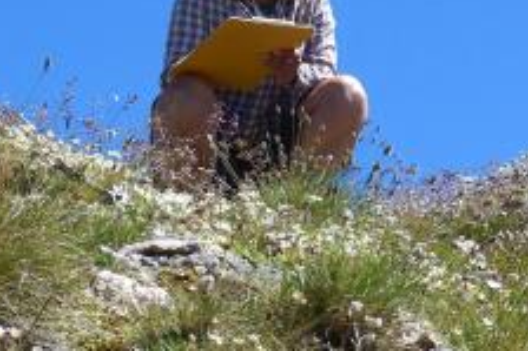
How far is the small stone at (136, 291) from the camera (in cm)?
561.7
